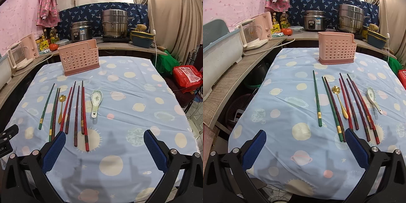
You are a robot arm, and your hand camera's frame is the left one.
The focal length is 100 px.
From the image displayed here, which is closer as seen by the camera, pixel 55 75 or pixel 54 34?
pixel 55 75

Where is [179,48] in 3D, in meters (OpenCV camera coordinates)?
(1.032, -0.740, 0.834)

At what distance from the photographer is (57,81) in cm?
42.6

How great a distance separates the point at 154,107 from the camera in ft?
0.900

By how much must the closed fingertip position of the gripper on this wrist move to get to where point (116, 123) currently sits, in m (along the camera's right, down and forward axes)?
(0.034, 0.016, 0.122)

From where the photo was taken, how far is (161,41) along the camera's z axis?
2.924ft

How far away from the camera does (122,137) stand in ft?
0.721

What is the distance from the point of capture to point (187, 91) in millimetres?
712

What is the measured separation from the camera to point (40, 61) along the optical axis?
0.587 metres

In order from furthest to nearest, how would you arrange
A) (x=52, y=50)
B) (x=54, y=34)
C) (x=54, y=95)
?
(x=54, y=34)
(x=52, y=50)
(x=54, y=95)

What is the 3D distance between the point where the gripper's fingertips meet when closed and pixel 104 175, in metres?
0.118

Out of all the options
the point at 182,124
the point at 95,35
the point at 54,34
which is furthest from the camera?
the point at 95,35

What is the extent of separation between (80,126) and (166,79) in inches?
40.48

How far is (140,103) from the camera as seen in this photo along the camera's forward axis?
0.956 feet

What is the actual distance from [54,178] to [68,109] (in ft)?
0.697

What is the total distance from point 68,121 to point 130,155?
0.612ft

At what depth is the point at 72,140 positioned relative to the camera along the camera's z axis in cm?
22.2

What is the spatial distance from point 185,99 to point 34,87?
3.915 feet

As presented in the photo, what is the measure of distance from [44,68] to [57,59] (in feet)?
1.138

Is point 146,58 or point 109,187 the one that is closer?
point 109,187

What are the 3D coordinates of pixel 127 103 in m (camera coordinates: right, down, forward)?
(0.082, 0.006, 0.296)

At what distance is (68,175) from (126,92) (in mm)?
305

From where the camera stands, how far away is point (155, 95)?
312 mm

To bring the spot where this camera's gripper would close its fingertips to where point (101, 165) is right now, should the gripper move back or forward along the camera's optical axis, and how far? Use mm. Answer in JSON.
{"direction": "forward", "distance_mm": 48}

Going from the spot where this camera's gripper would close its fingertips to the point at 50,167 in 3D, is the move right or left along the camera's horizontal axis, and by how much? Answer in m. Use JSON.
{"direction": "left", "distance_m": 0.053}

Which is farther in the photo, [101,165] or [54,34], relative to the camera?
[54,34]

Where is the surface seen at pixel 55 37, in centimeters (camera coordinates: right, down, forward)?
(-57.2, -78.2, 88.8)
